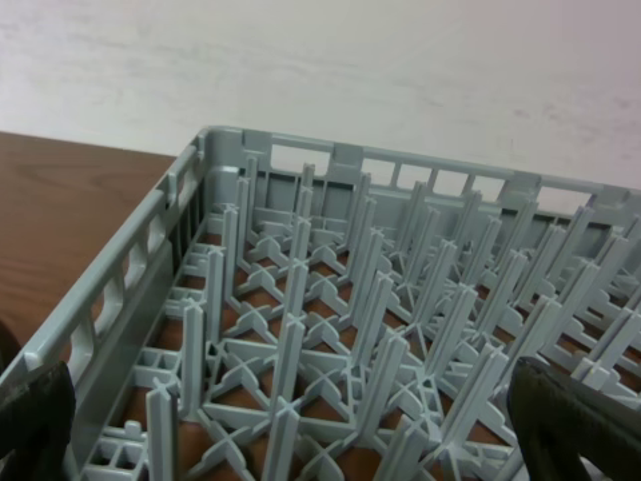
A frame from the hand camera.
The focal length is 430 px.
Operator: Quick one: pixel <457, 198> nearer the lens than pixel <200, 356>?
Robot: No
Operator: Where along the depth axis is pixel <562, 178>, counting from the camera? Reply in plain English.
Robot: From the viewpoint of this photo, pixel <562, 178> is 472mm away.
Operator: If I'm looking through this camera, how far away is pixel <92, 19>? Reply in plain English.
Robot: Pixel <92, 19> is at a depth of 502mm.
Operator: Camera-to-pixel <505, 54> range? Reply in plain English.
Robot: The distance between the lens and pixel <505, 54> is 531mm.
